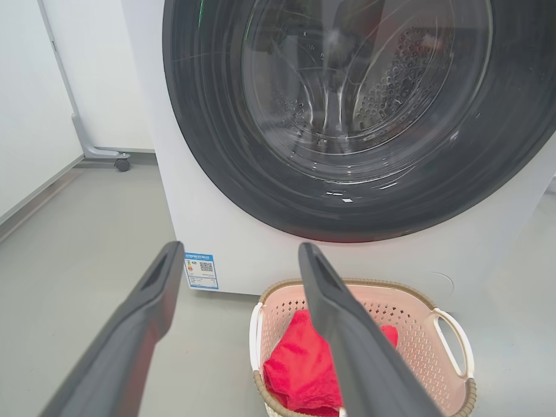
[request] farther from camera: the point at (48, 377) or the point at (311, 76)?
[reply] The point at (48, 377).
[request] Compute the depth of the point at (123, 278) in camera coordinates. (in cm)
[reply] 63.7 cm.
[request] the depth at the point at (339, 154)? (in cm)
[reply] 44.1 cm.
